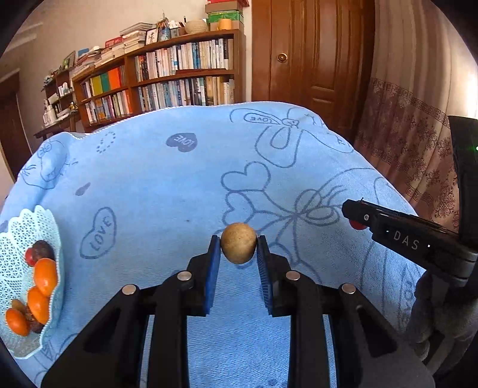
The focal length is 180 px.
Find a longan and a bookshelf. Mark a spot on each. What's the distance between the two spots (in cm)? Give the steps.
Longan: at (238, 243), depth ≈ 11.0 cm
Bookshelf: at (167, 74), depth ≈ 99.8 cm
Offset across the image ≈ 98.3 cm
Depth offset = 99.8 − 11.0 = 88.8 cm
Straight-line distance = √(offset across the image² + depth offset²) = √(98.3² + 88.8²) = 132.5 cm
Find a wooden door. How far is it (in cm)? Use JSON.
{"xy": [310, 50], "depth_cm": 86.1}
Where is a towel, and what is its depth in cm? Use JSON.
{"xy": [167, 191], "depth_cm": 24.0}
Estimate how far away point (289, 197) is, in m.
0.23
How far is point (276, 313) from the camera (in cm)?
6.1
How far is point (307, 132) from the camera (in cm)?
35.1
